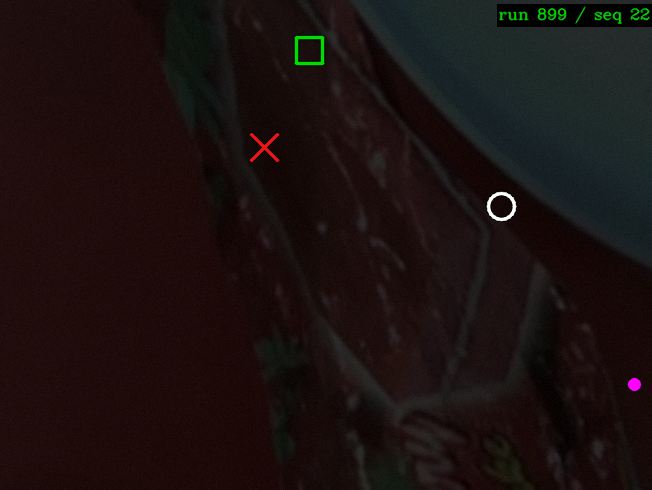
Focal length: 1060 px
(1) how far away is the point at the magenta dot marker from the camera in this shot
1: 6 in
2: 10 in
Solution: 1: 6 in
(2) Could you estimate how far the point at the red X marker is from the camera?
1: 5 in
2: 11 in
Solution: 1: 5 in
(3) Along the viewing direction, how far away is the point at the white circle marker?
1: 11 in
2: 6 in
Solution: 2: 6 in
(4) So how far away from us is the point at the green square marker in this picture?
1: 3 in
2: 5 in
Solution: 2: 5 in
